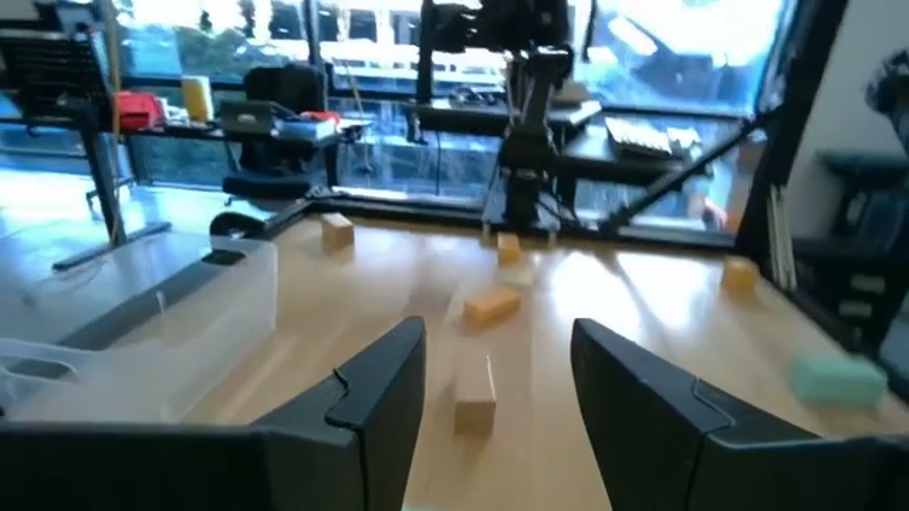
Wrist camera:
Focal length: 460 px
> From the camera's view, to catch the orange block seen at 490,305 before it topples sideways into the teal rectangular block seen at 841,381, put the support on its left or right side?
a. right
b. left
a.
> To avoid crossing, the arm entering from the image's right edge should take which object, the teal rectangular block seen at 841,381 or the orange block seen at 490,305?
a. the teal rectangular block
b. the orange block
a.
